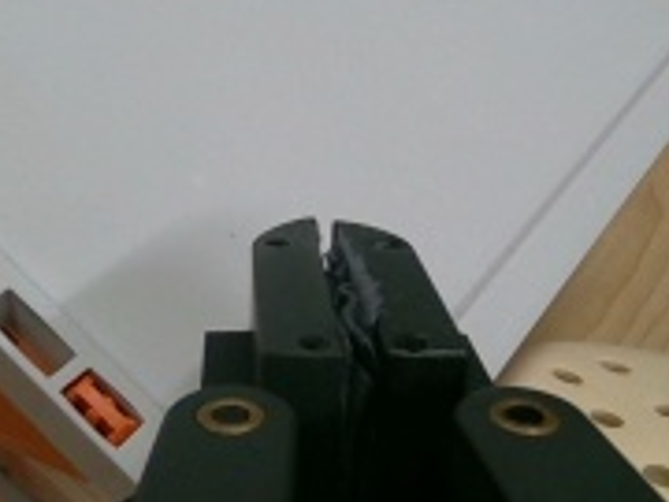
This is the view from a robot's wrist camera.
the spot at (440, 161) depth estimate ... 0.140 m
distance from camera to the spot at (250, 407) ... 0.073 m
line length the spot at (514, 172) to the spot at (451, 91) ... 0.019 m
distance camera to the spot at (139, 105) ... 0.124 m
